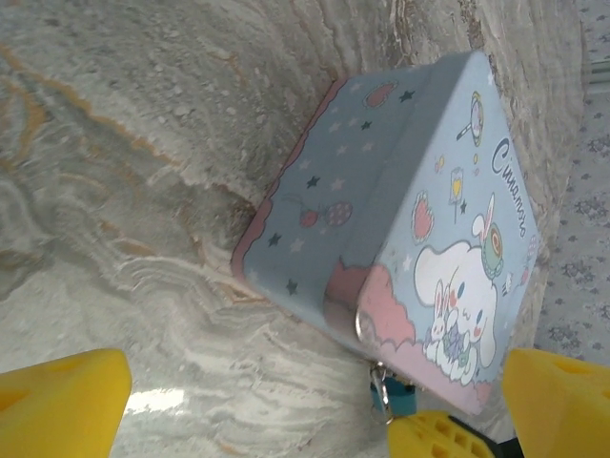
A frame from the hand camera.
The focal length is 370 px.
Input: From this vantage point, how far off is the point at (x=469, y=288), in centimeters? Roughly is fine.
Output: 17 cm
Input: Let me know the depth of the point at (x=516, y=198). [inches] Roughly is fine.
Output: 8 in
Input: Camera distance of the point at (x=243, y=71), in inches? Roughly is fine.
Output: 6 in
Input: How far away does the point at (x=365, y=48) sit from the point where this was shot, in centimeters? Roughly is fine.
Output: 21 cm
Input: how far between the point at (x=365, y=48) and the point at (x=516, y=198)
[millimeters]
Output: 118 mm
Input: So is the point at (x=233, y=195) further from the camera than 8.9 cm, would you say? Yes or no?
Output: yes
